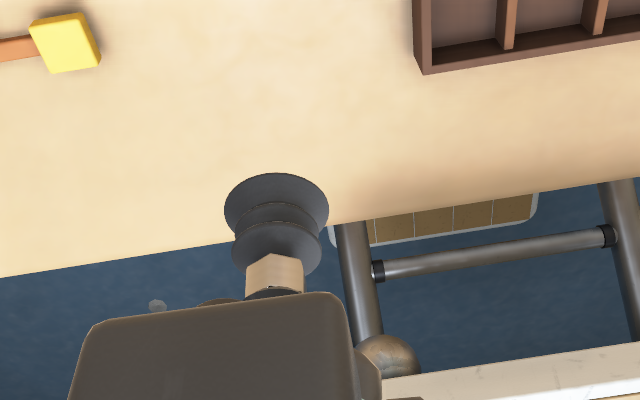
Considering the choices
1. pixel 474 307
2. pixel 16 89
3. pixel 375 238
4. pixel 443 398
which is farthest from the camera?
pixel 474 307

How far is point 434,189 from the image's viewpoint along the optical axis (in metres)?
0.442

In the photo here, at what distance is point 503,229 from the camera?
1.626 meters

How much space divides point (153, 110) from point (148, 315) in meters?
0.330

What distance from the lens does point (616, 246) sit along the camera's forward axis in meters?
0.866

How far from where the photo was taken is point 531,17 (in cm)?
34.9

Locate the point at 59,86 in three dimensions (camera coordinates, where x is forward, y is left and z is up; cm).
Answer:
(36.0, 16.5, 7.2)

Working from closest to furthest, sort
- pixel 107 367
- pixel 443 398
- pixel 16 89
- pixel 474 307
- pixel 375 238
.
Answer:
pixel 107 367 → pixel 443 398 → pixel 16 89 → pixel 375 238 → pixel 474 307

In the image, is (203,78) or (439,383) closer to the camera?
(439,383)

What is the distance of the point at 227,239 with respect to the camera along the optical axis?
46.1 centimetres

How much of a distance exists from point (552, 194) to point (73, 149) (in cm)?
141.3

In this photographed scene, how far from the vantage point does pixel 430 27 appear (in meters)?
0.324

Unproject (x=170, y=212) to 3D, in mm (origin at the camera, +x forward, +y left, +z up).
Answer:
(435, 115, -10)

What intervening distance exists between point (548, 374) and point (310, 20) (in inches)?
9.99

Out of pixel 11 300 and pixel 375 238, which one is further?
pixel 11 300

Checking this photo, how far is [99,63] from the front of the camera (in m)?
0.352

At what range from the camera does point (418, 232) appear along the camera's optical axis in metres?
1.405

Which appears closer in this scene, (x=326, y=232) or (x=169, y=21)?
(x=169, y=21)

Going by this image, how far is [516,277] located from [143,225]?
1.542 meters

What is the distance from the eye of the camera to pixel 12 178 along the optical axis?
40.3 cm

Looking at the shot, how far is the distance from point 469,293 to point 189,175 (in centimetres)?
153.5

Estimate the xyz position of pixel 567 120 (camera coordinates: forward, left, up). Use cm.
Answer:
(40.9, -17.8, 5.7)

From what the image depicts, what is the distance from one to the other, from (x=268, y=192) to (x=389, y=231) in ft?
4.214
